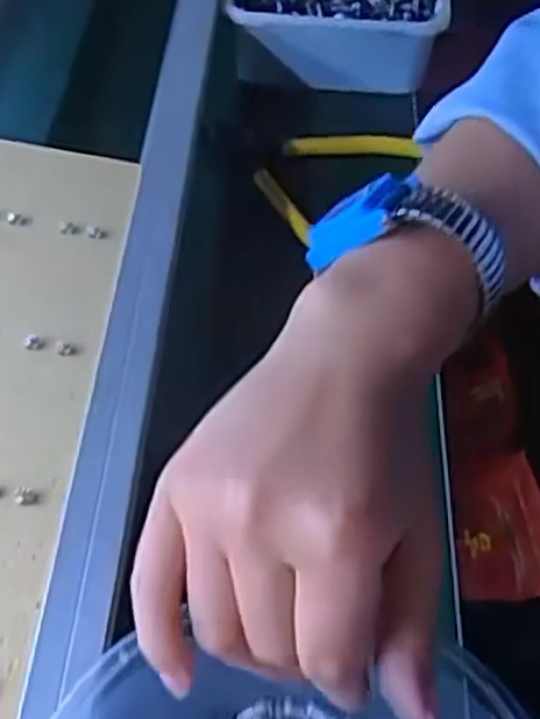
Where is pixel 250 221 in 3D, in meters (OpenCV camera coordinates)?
(-0.012, -0.088, 0.558)

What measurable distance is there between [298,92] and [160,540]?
0.406 m

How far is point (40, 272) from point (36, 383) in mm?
58

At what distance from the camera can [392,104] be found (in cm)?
57.3

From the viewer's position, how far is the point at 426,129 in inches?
14.71

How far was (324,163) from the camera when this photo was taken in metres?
0.527

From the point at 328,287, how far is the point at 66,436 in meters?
0.116

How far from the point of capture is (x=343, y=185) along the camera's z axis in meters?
0.538

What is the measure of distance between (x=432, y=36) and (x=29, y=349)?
33.3cm

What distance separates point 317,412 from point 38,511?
0.119m

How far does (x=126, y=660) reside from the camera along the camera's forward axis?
24.0 cm

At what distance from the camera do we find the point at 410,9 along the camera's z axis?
53.4 cm

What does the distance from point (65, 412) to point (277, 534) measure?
0.466 feet

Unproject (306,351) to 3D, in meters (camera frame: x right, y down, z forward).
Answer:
(0.011, -0.002, 0.256)

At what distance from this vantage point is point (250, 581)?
0.218 meters

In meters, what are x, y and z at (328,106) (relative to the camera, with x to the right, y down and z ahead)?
(0.039, -0.166, 0.576)

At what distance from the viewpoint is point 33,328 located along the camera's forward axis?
347mm

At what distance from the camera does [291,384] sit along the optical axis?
9.59 inches
